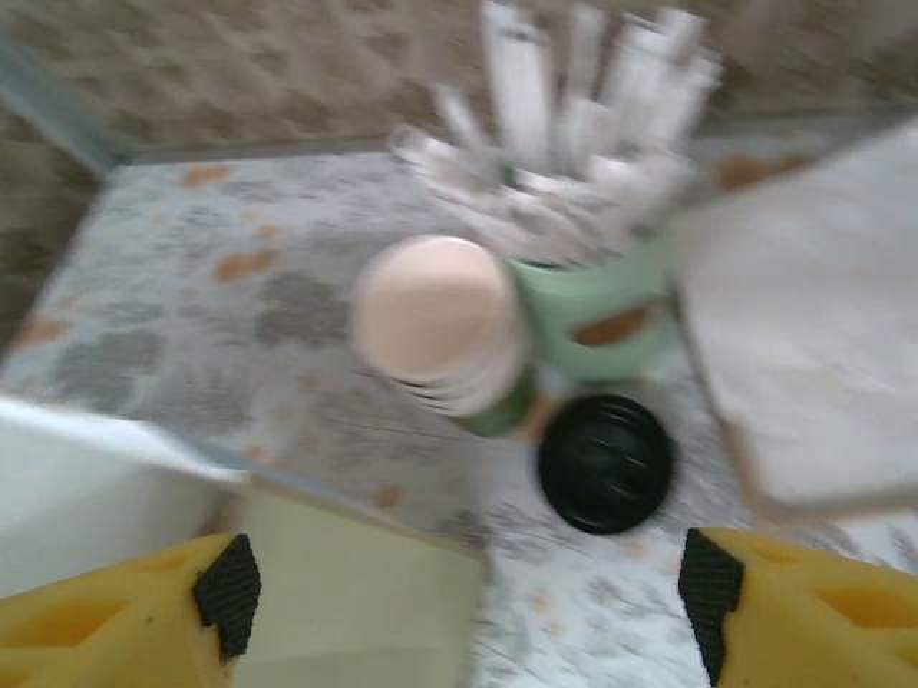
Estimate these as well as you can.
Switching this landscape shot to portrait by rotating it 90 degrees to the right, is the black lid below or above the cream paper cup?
below

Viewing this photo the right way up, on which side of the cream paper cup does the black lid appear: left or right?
right

